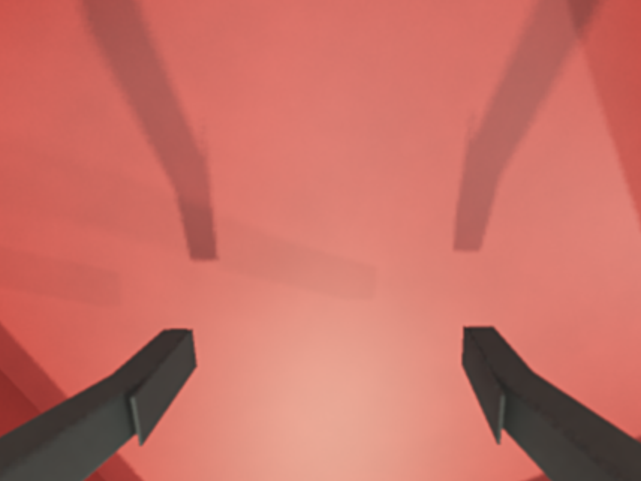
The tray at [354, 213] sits 14.5 centimetres from the camera.
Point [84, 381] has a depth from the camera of 17.4 centimetres.
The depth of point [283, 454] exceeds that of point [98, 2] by 5.0 centimetres.
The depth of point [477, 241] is 14.5 centimetres.
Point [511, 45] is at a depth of 12.5 centimetres.
